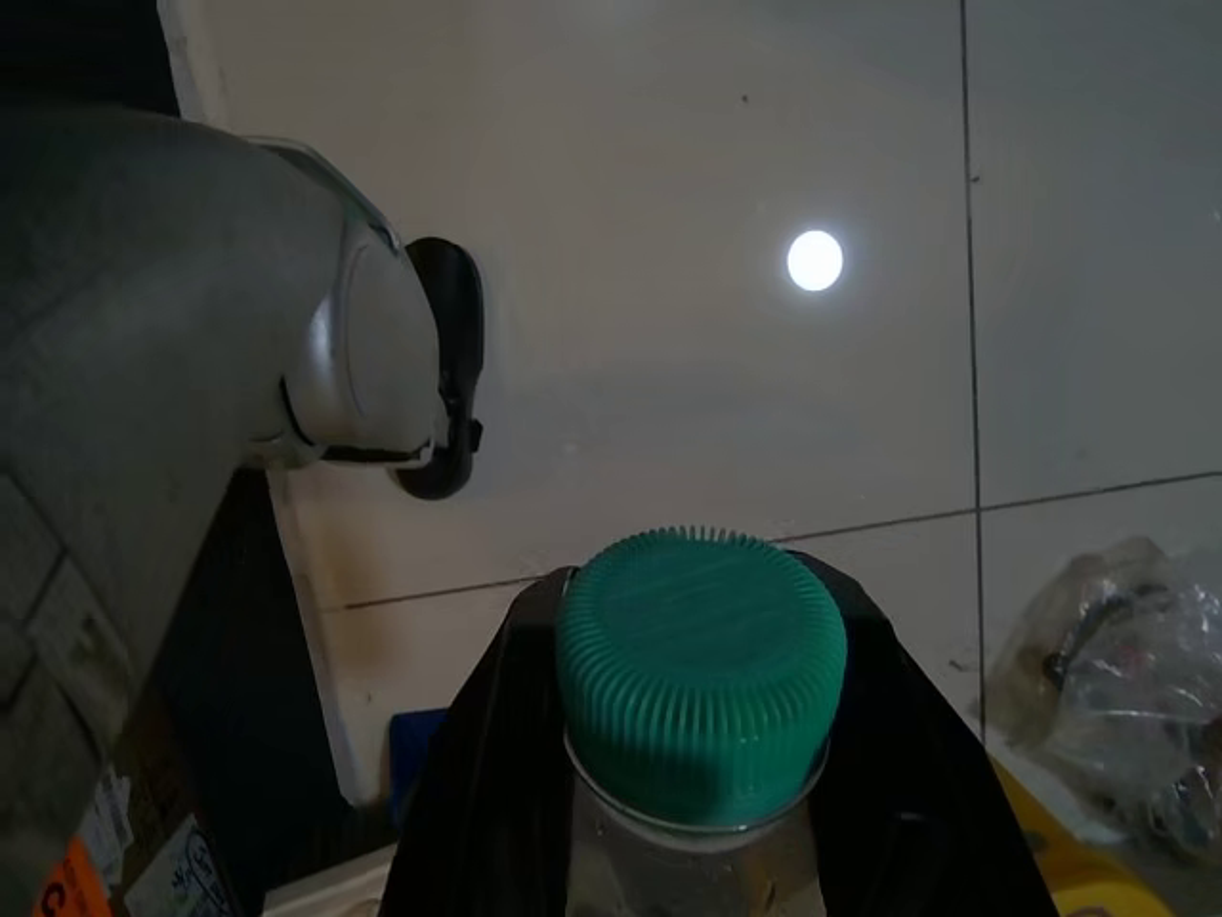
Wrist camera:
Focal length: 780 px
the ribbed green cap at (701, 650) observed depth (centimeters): 7
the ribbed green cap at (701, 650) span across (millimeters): 25
